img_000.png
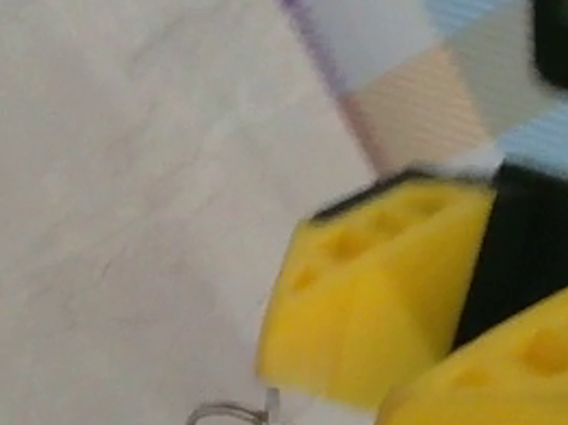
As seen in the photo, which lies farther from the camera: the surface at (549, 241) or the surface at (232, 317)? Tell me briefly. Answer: The surface at (232, 317), by depth.
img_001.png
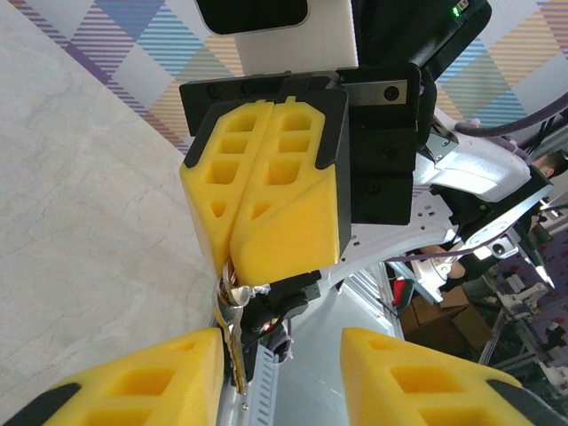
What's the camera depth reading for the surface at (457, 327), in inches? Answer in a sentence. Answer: That's 121.3 inches.
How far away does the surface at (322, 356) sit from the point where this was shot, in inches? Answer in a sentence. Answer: It's 24.8 inches away.
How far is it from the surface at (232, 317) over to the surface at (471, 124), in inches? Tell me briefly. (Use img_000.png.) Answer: Close to 12.2 inches.
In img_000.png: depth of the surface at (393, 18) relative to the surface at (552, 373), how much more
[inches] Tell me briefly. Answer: Looks like 22.3 inches.
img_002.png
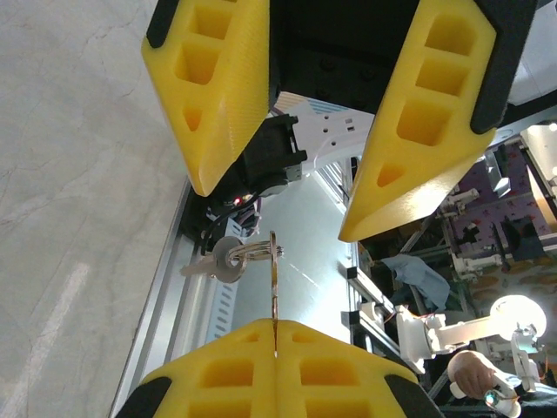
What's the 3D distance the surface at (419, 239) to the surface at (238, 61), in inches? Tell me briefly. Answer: Straight line: 164.9 inches.
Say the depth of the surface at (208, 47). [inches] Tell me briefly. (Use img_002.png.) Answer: 3.4 inches, roughly.
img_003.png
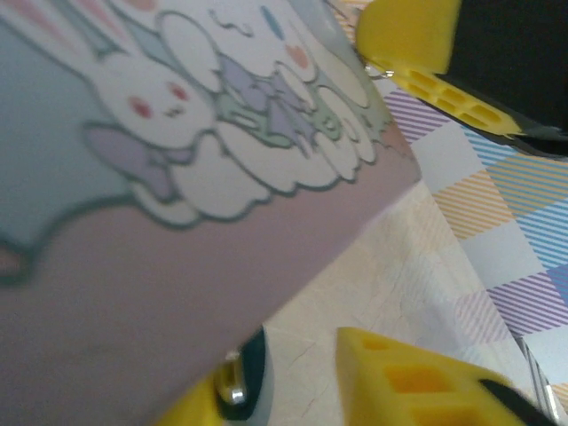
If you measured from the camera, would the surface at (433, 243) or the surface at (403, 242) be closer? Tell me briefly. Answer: Closer: the surface at (403, 242)
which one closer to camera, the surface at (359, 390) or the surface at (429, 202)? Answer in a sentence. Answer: Pretty sure it's the surface at (359, 390).
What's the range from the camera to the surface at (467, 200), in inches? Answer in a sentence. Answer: It's roughly 21.4 inches from the lens.
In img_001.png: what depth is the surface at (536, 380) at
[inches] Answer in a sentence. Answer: It's 112.1 inches away.
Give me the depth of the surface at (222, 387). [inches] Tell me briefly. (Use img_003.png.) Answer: Roughly 3.3 inches.
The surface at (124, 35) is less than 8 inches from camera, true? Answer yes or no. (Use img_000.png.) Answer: No.
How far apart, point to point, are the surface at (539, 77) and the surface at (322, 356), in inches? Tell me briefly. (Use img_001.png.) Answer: Around 24.3 inches, point to point.
